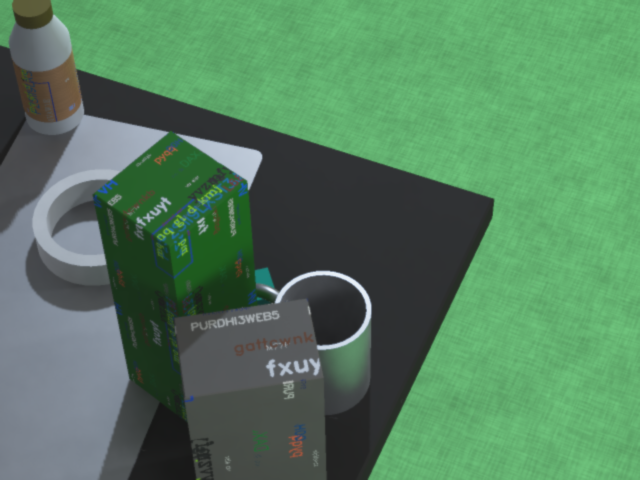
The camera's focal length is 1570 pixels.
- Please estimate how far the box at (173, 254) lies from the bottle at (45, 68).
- approx 33.6 centimetres
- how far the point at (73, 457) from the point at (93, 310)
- Approximately 12.8 centimetres.
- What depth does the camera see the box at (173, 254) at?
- Its depth is about 96.0 centimetres.
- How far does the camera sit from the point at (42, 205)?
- Maybe 121.6 centimetres.
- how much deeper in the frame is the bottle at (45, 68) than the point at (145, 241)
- It's 26.6 centimetres deeper.
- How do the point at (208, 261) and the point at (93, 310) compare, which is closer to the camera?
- The point at (208, 261) is in front.
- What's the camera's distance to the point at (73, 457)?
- The depth is 110.0 centimetres.
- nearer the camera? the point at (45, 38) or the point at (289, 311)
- That's the point at (289, 311).
